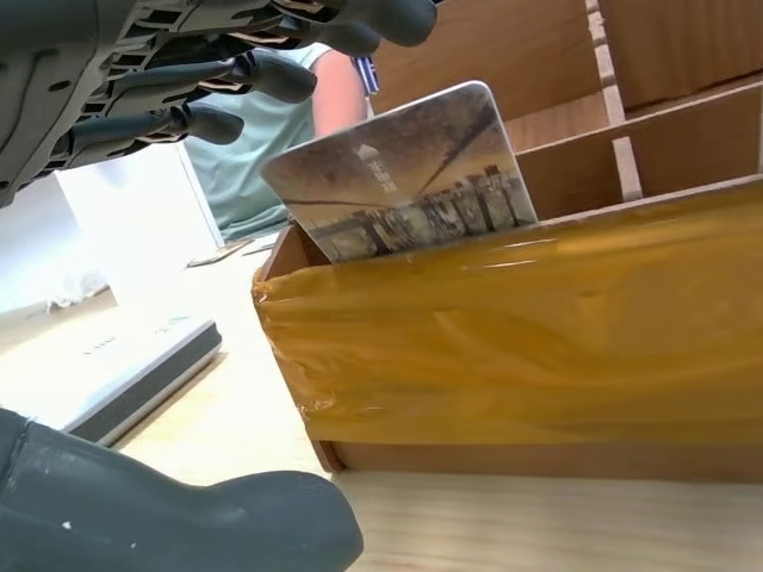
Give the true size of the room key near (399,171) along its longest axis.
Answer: 5.2 centimetres
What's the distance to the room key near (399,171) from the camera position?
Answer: 11.0 centimetres
